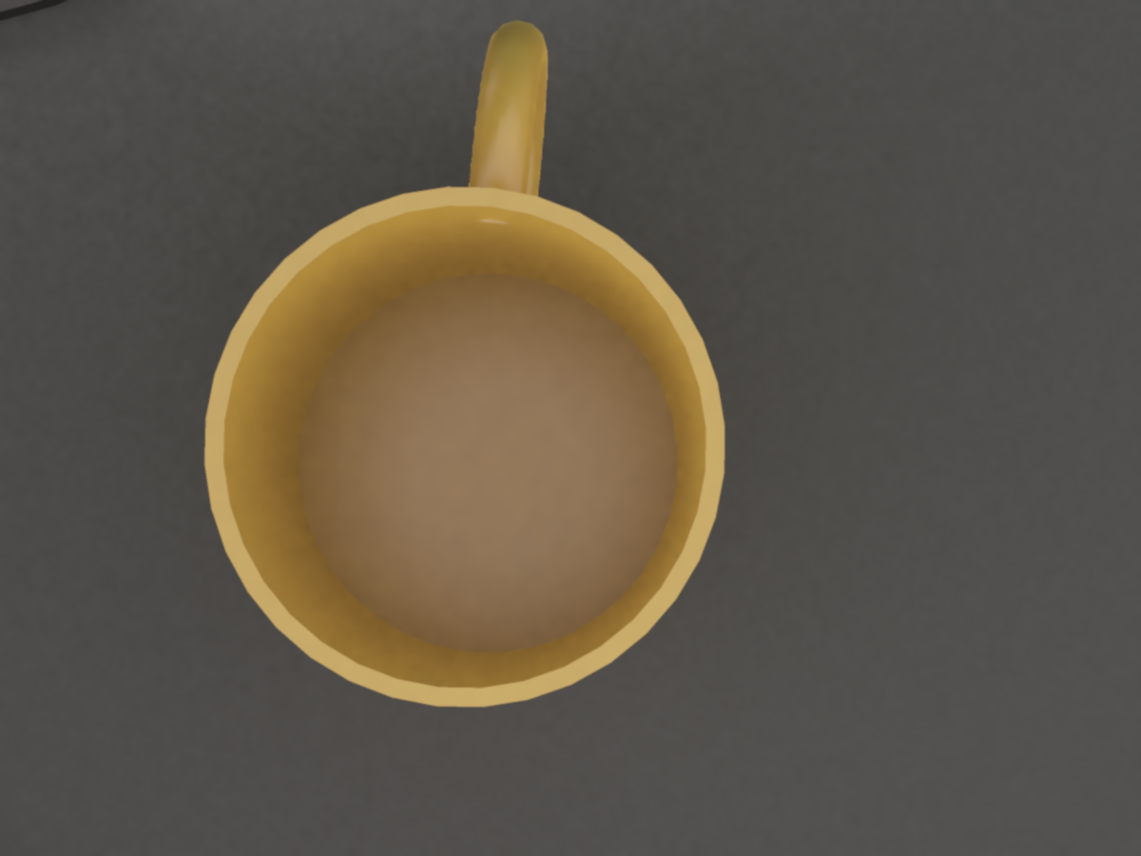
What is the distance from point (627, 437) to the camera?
43.6 centimetres

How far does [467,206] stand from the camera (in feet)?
1.13

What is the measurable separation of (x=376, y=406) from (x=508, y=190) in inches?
3.60

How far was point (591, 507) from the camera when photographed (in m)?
0.43

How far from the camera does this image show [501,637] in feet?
1.42

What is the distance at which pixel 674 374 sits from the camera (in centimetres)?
38.8

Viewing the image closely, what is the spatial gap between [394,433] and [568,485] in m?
0.04

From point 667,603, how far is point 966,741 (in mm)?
122

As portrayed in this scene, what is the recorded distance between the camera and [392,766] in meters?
0.44

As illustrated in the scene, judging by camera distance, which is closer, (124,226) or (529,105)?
(529,105)

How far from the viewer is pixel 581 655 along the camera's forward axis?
0.34 metres

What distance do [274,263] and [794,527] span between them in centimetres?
12.0

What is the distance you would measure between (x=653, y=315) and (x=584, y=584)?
8.8cm

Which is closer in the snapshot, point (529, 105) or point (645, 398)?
point (529, 105)

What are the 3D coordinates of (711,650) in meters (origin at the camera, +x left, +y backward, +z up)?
(-0.029, -0.438, -0.046)

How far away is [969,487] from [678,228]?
80 mm

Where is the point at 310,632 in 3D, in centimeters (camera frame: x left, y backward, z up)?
(4.1, -34.0, -3.3)

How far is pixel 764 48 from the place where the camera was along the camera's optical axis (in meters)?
0.44

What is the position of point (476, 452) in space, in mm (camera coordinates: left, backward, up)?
(19, -436, -5)

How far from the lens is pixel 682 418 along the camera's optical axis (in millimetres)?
402

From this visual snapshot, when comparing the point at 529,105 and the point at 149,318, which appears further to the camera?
the point at 149,318
